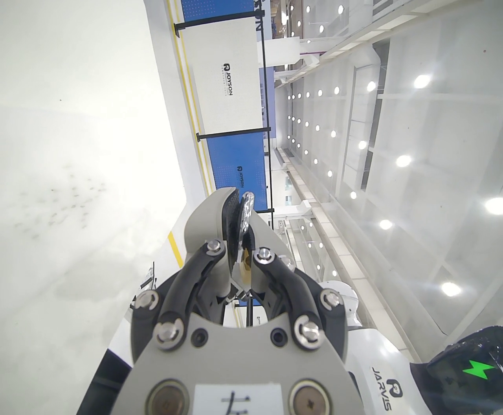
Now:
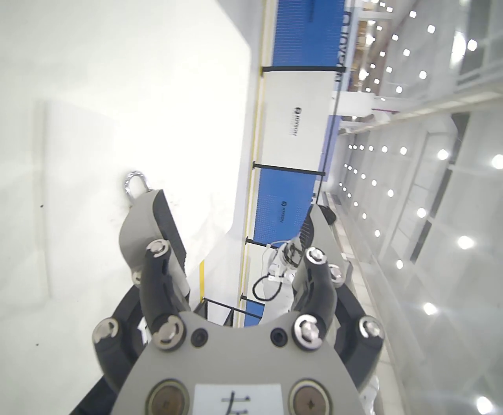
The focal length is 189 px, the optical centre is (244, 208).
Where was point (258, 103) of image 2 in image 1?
[183, 67]
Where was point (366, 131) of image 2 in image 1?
[300, 78]
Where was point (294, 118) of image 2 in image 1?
[225, 77]
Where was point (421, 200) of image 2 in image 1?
[360, 133]
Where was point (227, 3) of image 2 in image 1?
out of view
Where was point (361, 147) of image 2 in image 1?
[299, 95]
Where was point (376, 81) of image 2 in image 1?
[298, 23]
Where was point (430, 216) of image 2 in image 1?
[370, 146]
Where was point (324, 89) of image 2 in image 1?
[246, 39]
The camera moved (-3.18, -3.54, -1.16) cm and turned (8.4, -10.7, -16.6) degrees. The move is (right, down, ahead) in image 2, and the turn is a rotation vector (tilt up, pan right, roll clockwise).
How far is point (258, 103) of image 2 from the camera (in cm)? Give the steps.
Match in image 1: (183, 67)
Lens distortion: too large to triangulate
Estimated depth ≈ 291.3 cm
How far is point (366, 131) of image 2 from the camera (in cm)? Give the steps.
Match in image 1: (300, 78)
Lens distortion: small
With the camera's turn undone = (300, 78) rotated by (-8.4, 10.7, 16.6) degrees = (367, 131)
Shift in x = 367 - 366 = 1 px, too small to triangulate
Estimated depth ≈ 819.5 cm
